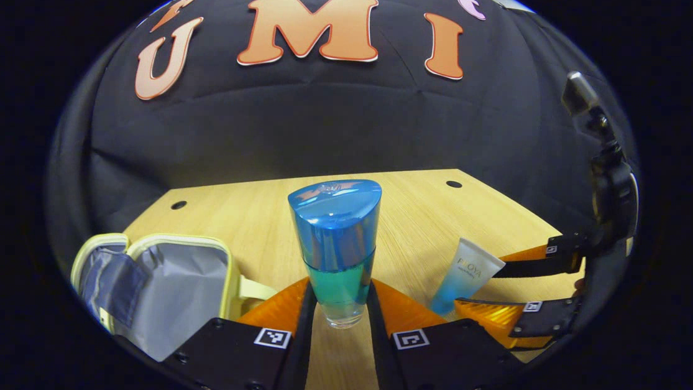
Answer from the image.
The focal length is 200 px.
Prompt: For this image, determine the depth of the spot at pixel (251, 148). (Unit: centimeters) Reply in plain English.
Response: 55.0 cm from the camera.

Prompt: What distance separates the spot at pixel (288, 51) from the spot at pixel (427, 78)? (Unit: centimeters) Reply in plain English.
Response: Around 42.8 cm, point to point.

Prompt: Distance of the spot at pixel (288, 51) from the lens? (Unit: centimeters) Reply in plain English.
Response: 38.7 cm.

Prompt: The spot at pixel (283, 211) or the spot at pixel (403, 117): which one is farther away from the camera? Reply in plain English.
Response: The spot at pixel (403, 117), by depth.

